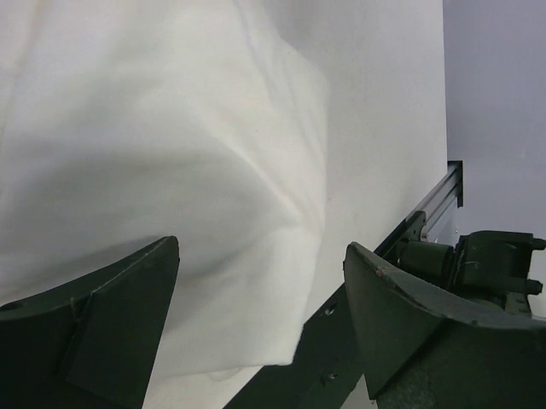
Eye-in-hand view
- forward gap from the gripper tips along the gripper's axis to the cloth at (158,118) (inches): 2.7
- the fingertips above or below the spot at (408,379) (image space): above
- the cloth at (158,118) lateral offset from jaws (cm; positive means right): -5.6
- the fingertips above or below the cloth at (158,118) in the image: below
